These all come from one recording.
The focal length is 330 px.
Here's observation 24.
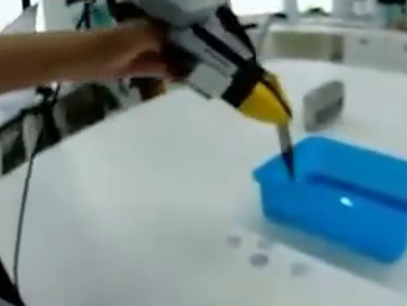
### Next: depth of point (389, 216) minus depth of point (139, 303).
-1.6 inches

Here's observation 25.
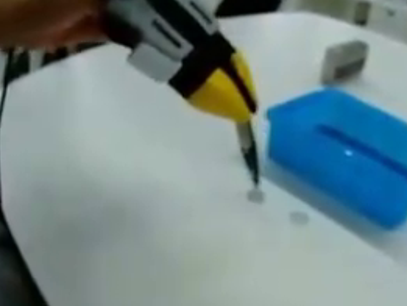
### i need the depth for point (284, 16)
41.2 inches

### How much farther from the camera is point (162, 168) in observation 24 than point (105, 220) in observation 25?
9.2 inches

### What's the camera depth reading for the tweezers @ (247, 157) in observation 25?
10.8 inches

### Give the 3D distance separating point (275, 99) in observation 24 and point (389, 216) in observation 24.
5.5 inches

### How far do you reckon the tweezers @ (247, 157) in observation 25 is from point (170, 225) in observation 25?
3.3 inches

